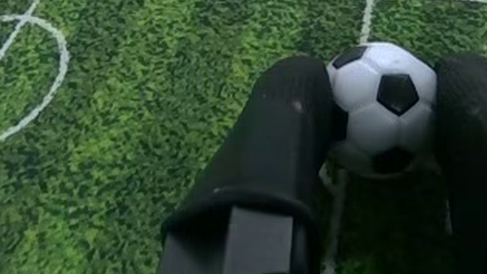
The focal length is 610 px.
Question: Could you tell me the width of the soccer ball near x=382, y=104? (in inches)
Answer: around 0.6 inches

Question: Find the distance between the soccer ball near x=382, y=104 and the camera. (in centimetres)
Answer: around 9.2 centimetres

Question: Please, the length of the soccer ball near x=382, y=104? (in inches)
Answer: around 0.8 inches

